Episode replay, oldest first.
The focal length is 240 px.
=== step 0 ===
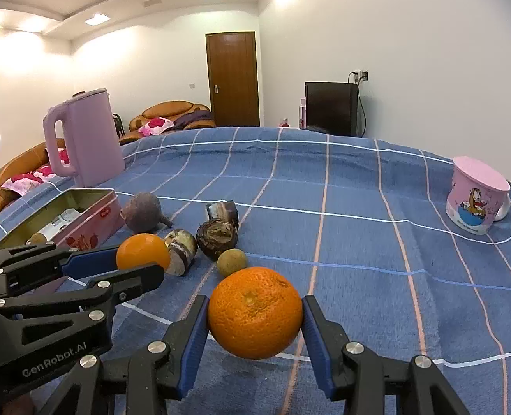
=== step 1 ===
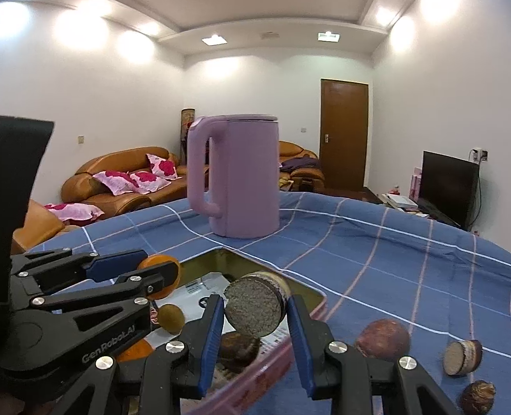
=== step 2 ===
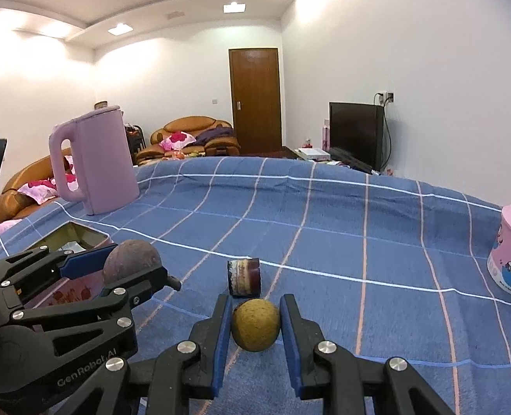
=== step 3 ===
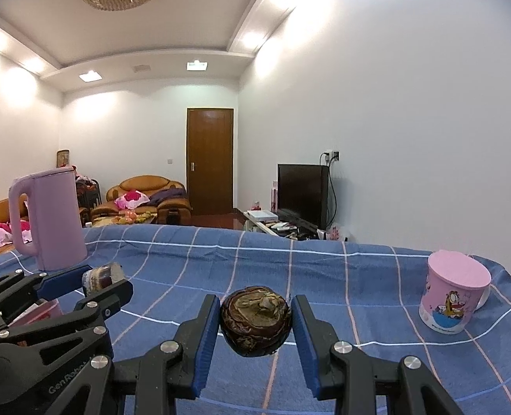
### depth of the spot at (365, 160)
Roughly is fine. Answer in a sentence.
The z-distance from the camera to the spot at (365, 160) is 1339 millimetres.

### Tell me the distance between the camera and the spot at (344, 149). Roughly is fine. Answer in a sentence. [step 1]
The z-distance from the camera to the spot at (344, 149) is 4067 millimetres.

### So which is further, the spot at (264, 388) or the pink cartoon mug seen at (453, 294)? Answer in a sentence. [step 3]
Between the spot at (264, 388) and the pink cartoon mug seen at (453, 294), the greater distance from the camera belongs to the pink cartoon mug seen at (453, 294).

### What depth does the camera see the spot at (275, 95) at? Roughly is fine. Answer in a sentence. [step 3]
From where the picture was taken, the spot at (275, 95) is about 2627 millimetres away.

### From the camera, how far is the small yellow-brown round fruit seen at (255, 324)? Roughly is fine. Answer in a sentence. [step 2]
Looking through the camera, the small yellow-brown round fruit seen at (255, 324) is about 102 millimetres away.

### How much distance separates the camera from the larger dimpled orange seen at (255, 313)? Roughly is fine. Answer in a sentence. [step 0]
The distance between the camera and the larger dimpled orange seen at (255, 313) comes out to 93 millimetres.

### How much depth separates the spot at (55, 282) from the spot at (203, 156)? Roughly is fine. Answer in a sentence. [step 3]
Seen from the camera, the spot at (203, 156) lies further off than the spot at (55, 282) by about 4208 millimetres.

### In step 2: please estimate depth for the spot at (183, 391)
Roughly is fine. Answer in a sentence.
Seen from the camera, the spot at (183, 391) lies at a depth of 54 millimetres.

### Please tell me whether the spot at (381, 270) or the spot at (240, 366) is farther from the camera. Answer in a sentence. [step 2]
As for the spot at (381, 270) and the spot at (240, 366), the farther away is the spot at (381, 270).

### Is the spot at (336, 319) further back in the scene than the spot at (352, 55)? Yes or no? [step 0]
No

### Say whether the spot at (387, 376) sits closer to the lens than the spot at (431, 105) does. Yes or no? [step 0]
Yes

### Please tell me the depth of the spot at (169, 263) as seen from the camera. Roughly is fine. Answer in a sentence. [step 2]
From where the picture was taken, the spot at (169, 263) is about 262 millimetres away.

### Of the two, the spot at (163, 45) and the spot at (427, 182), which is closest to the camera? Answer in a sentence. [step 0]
Of the spot at (427, 182) and the spot at (163, 45), the one nearer the lens is the spot at (427, 182).

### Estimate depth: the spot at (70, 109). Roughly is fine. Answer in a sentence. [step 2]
Along the camera's viewing axis, the spot at (70, 109) is 2795 millimetres out.

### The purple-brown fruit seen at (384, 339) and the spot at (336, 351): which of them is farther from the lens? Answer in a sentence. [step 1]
Ranking the purple-brown fruit seen at (384, 339) and the spot at (336, 351) by depth, the farther comes out as the purple-brown fruit seen at (384, 339).

